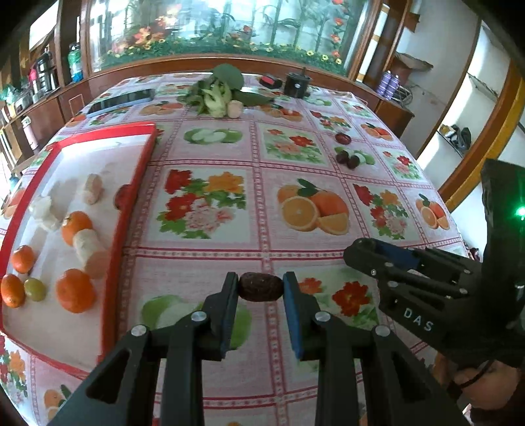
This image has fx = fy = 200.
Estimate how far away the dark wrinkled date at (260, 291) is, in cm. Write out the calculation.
Real span: about 1.8 cm
Edge pixels: (260, 272), (260, 302)
Apparent span = 302 - 272 = 30 px
Depth = focal length * real span / apparent span = 200 * 1.8 / 30 = 12.0 cm
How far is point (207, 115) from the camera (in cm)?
30.6
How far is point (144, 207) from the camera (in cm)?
18.2
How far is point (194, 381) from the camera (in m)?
0.045
